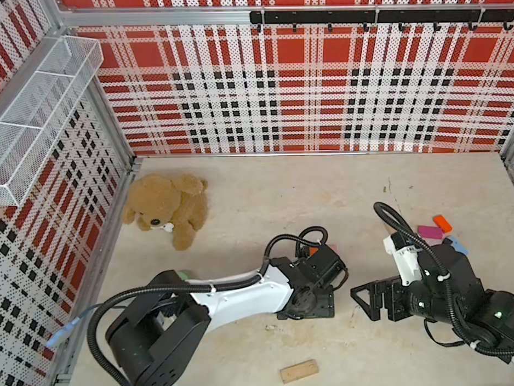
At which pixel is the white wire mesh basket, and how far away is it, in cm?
(0, 169), 69.4 cm
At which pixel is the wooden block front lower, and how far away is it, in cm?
(298, 370), 83.0 cm
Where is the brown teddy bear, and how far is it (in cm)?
(177, 205), 95.7 cm
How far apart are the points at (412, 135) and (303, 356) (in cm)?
74.4
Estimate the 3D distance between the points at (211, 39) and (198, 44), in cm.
3.5
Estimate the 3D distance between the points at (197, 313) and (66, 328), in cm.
40.8
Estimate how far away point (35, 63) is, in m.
0.814
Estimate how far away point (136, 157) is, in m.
1.268
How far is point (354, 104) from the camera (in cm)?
115.6
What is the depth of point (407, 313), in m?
0.667
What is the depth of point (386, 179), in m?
1.181
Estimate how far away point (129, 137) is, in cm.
121.4
